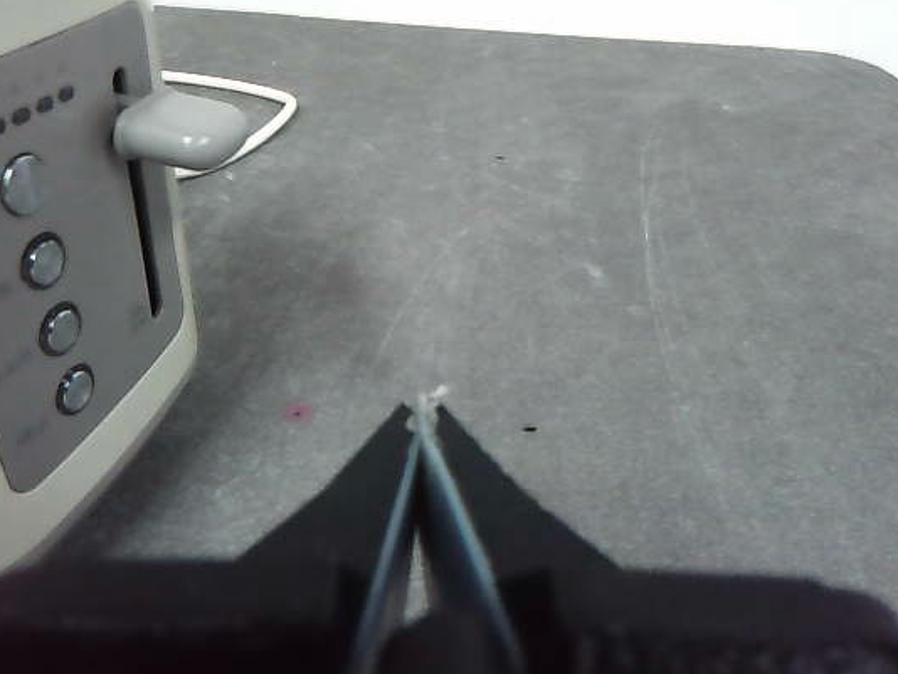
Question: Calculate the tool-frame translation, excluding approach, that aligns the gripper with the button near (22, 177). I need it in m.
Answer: 0.092 m left / 0.030 m up

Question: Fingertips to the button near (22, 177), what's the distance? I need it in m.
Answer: 0.110 m

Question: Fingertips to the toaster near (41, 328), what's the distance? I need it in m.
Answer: 0.110 m

